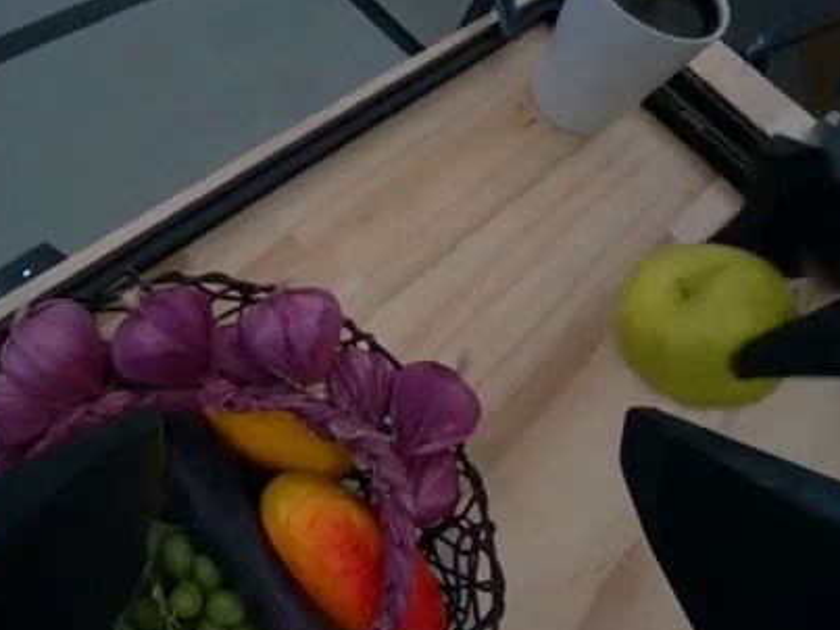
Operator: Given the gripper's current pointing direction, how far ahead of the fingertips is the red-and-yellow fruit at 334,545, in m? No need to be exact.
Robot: 0.18 m.
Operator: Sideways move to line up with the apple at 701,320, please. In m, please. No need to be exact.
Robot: Right by 0.14 m.
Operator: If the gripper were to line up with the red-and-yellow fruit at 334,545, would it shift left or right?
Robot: Left.
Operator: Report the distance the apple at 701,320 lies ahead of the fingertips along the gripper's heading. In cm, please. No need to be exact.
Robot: 18 cm.
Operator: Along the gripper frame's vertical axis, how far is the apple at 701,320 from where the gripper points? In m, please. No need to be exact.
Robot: Down by 0.04 m.
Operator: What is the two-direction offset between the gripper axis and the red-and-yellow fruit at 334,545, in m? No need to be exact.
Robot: Left by 0.02 m, down by 0.16 m.
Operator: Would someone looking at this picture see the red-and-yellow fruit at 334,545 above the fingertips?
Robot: No.
